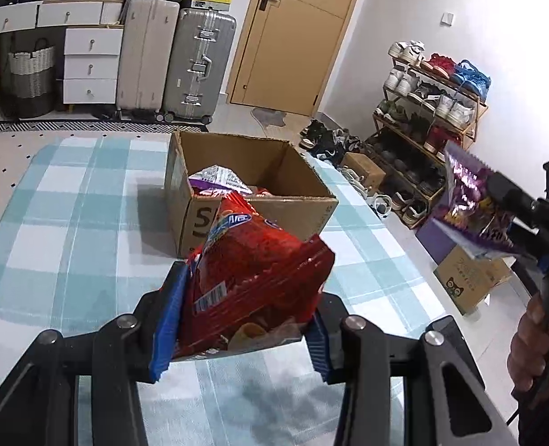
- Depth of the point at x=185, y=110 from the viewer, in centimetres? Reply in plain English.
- From the viewpoint of this photo, the point at x=185, y=110 is 199.9 centimetres away.
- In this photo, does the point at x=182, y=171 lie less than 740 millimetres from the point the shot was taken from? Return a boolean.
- true
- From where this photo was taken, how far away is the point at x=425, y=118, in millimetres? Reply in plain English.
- From where the picture was taken, the point at x=425, y=118 is about 1861 millimetres away.
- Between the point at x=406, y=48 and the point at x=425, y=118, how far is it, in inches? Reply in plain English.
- The actual distance between the point at x=425, y=118 and the point at x=406, y=48 is close to 23.2 inches.
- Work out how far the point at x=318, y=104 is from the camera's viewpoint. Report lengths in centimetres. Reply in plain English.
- The camera sees the point at x=318, y=104 at a depth of 334.3 centimetres.
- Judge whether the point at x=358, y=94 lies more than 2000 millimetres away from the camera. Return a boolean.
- true
